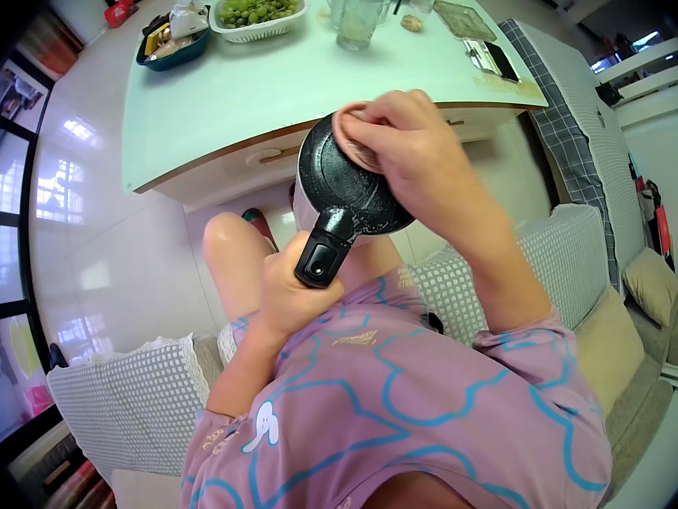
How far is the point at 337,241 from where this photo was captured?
0.733 ft

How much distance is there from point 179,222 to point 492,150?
4.349 ft

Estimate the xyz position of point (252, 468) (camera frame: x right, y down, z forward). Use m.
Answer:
(-0.072, 0.170, 0.146)

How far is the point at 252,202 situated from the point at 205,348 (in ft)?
1.675

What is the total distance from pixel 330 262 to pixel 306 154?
0.328ft

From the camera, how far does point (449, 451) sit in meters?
0.138

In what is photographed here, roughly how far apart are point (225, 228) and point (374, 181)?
30.4 cm

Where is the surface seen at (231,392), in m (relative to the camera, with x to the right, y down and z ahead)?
(-0.141, 0.176, 0.282)

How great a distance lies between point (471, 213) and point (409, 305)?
335mm

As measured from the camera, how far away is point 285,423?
0.187 meters

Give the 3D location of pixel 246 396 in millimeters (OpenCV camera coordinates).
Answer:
(-118, 176, 277)

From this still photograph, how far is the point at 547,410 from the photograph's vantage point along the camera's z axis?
134mm

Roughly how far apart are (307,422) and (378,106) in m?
0.269

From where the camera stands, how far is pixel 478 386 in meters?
0.194

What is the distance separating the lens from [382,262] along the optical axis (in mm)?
473

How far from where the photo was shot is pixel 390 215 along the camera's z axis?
0.761ft

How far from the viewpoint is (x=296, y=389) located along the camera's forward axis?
9.06 inches

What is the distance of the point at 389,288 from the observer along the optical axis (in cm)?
47.9
